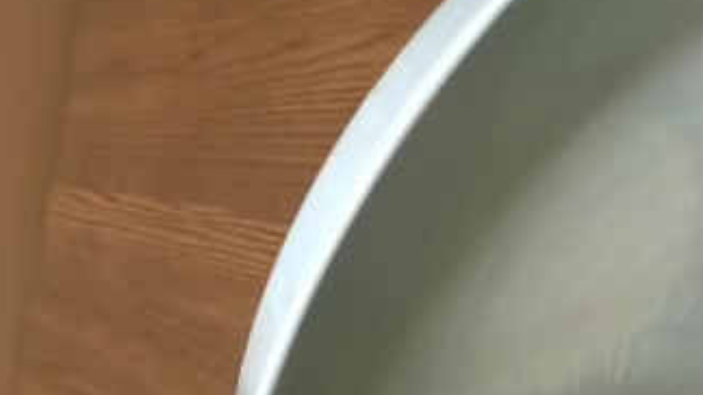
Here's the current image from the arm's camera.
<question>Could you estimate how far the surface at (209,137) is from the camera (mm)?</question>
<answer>521 millimetres</answer>
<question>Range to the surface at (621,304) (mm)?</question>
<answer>131 millimetres</answer>
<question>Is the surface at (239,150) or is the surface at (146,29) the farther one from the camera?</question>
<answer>the surface at (146,29)</answer>
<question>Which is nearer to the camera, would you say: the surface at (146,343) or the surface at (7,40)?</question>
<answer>the surface at (146,343)</answer>
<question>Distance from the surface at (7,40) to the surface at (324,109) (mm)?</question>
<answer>370 millimetres</answer>
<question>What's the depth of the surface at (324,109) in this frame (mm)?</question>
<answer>450 millimetres</answer>
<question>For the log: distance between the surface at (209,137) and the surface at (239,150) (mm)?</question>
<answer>38 millimetres</answer>
